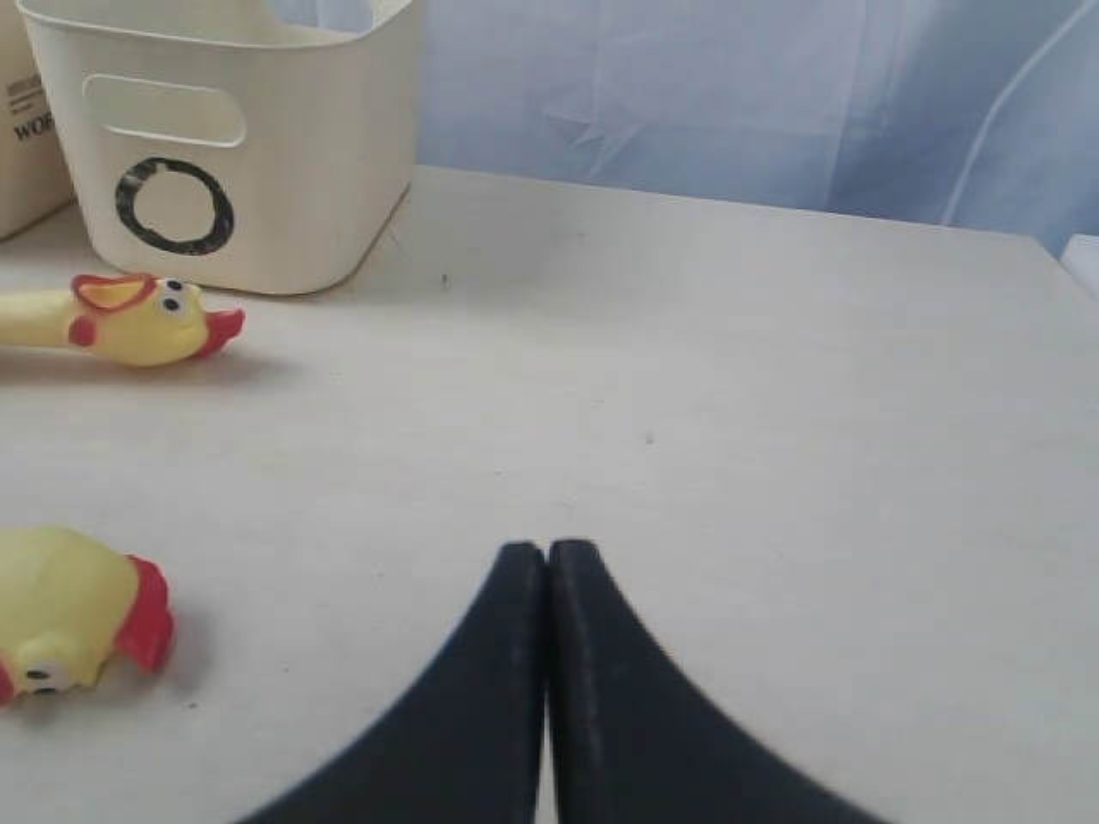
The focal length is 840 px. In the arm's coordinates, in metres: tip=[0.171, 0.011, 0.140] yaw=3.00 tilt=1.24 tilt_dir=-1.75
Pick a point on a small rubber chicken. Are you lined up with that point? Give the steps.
Small rubber chicken: at (127, 318)
Going straight down, the gripper lands: below the picture
Offset right in the picture: about -0.175 m
Offset up in the picture: about 0.250 m
Picture right, in the arm's axes = (cos(yaw), sin(yaw)) = (cos(3.00), sin(3.00)) = (-0.990, 0.141)
Picture up, in the arm's axes = (-sin(yaw), cos(yaw)) = (-0.141, -0.990)
Move = offset right * picture right + offset up * picture up = -0.175 * (-0.990, 0.141) + 0.250 * (-0.141, -0.990) = (0.138, -0.272) m
Goal = tip + move = (0.171, 0.011) + (0.138, -0.272) = (0.309, -0.261) m
Distance to move = sqrt(0.138^2 + (-0.272)^2) = 0.305 m
Lined up (within 0.02 m)? 0.305 >= 0.02, so no
